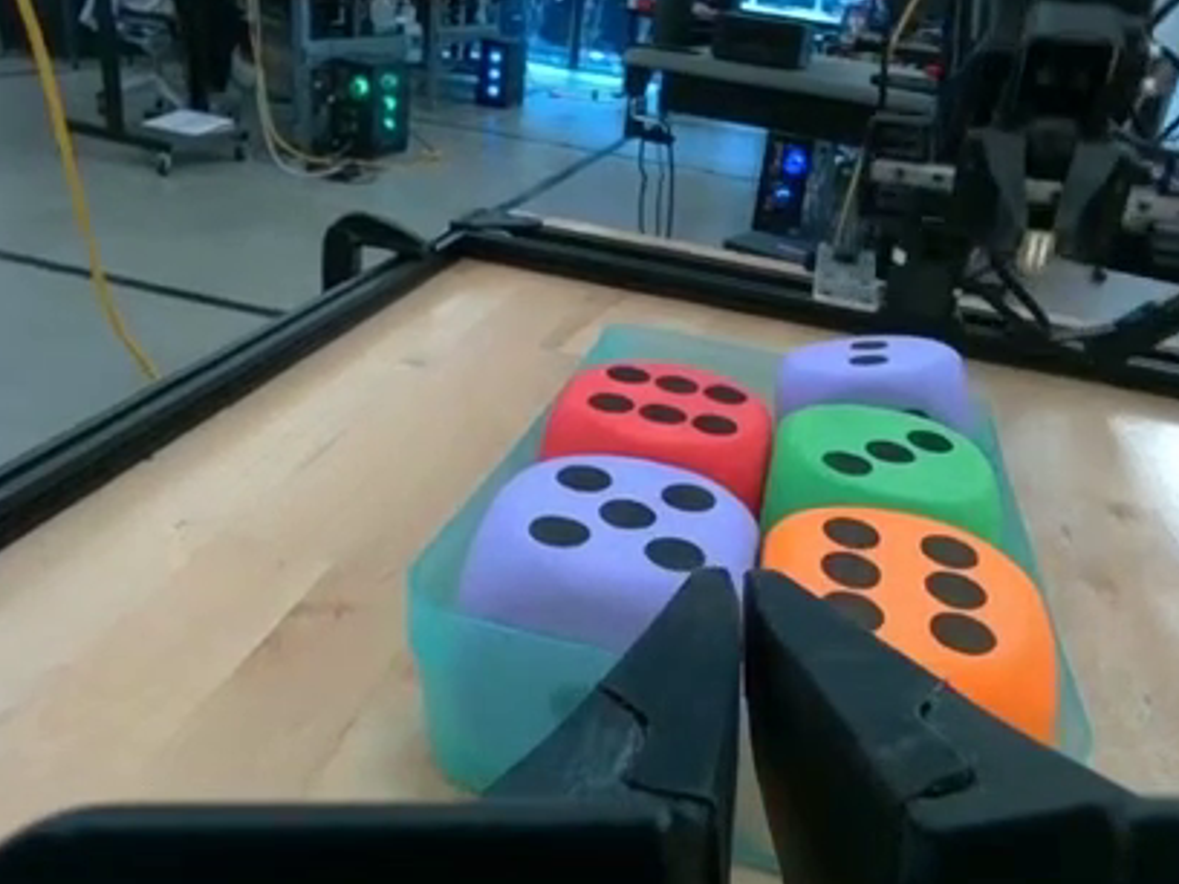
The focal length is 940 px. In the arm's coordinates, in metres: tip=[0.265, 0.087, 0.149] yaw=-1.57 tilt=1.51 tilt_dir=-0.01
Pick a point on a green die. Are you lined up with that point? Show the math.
Green die: pixel (859, 455)
Going straight down, the gripper lands: below the picture
Error right in the picture ≈ 0.071 m
Error up in the picture ≈ 0.206 m
Picture right, in the arm's axes = (cos(yaw), sin(yaw)) = (cos(-1.57), sin(-1.57)) = (0.001, -1.000)
Picture up, in the arm's axes = (-sin(yaw), cos(yaw)) = (1.000, 0.001)
Move = error right × picture right + error up × picture up = 0.071 × (0.001, -1.000) + 0.206 × (1.000, 0.001) = (0.206, -0.071) m
New position = tip + move = (0.265, 0.087) + (0.206, -0.071) = (0.471, 0.016) m
Length of the move = √(0.206² + (-0.071)²) = 0.218 m
Lined up (within 0.02 m)? 0.218 ≥ 0.02, so no
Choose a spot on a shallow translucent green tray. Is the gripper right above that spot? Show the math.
Shallow translucent green tray: pixel (507, 677)
Going straight down, the gripper lands: below the picture
Error right in the picture ≈ -0.038 m
Error up in the picture ≈ 0.118 m
Picture right, in the arm's axes = (cos(yaw), sin(yaw)) = (cos(-1.57), sin(-1.57)) = (0.001, -1.000)
Picture up, in the arm's axes = (-sin(yaw), cos(yaw)) = (1.000, 0.001)
Move = error right × picture right + error up × picture up = -0.038 × (0.001, -1.000) + 0.118 × (1.000, 0.001) = (0.118, 0.038) m
New position = tip + move = (0.265, 0.087) + (0.118, 0.038) = (0.383, 0.125) m
Length of the move = √(0.118² + 0.038²) = 0.124 m
Lined up (within 0.02 m)? 0.124 ≥ 0.02, so no
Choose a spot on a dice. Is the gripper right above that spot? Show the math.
Dice: pixel (929, 587)
Going straight down, the gripper lands: below the picture
Error right in the picture ≈ 0.076 m
Error up in the picture ≈ 0.131 m
Picture right, in the arm's axes = (cos(yaw), sin(yaw)) = (cos(-1.57), sin(-1.57)) = (0.001, -1.000)
Picture up, in the arm's axes = (-sin(yaw), cos(yaw)) = (1.000, 0.001)
Move = error right × picture right + error up × picture up = 0.076 × (0.001, -1.000) + 0.131 × (1.000, 0.001) = (0.131, -0.076) m
New position = tip + move = (0.265, 0.087) + (0.131, -0.076) = (0.396, 0.011) m
Length of the move = √(0.131² + (-0.076)²) = 0.151 m
Lined up (within 0.02 m)? 0.151 ≥ 0.02, so no
